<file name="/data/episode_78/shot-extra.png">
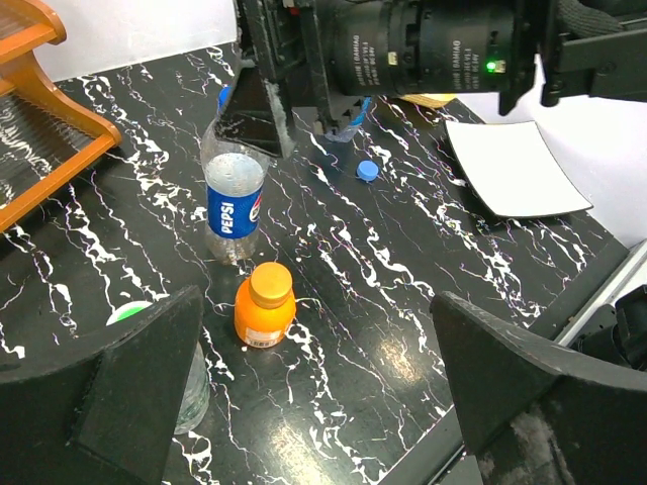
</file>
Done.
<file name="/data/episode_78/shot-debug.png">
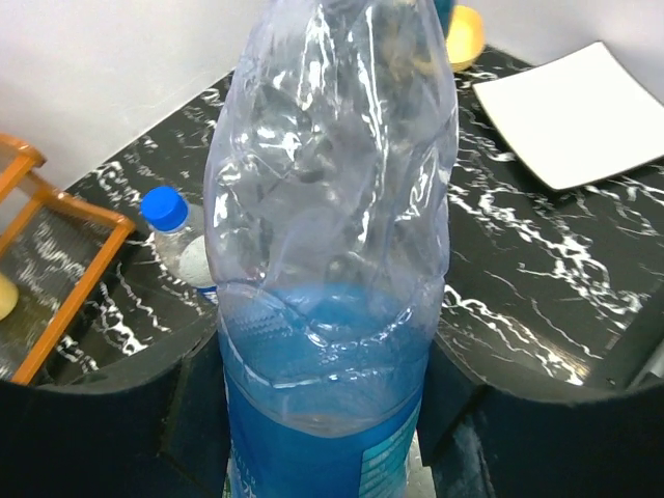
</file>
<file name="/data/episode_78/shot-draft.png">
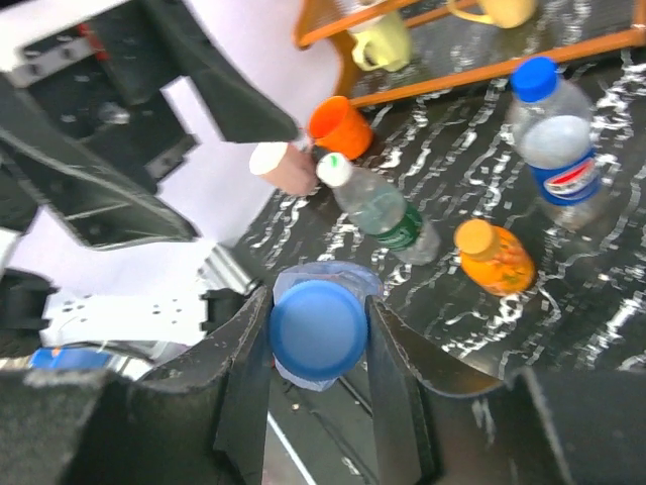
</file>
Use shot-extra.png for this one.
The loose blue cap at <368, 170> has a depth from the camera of 62.1 cm.
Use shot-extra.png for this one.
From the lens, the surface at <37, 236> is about 46.0 cm away.
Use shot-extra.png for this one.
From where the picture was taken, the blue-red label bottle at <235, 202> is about 38.6 cm away.
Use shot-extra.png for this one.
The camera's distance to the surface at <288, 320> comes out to 40.4 cm.
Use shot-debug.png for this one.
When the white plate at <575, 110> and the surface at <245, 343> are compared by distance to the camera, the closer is the surface at <245, 343>.
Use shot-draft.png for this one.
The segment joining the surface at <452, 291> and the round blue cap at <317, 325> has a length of 43.2 cm.
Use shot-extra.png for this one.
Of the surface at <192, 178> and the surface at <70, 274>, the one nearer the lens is the surface at <70, 274>.
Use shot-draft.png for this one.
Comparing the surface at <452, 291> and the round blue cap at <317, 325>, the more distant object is the surface at <452, 291>.
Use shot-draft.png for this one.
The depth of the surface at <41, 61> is 20.8 cm.
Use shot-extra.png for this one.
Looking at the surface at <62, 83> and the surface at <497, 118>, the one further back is the surface at <497, 118>.
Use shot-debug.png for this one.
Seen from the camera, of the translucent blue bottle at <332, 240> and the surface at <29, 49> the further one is the surface at <29, 49>.
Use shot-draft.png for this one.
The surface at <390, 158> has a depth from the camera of 67.9 cm.
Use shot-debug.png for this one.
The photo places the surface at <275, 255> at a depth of 8.3 cm.
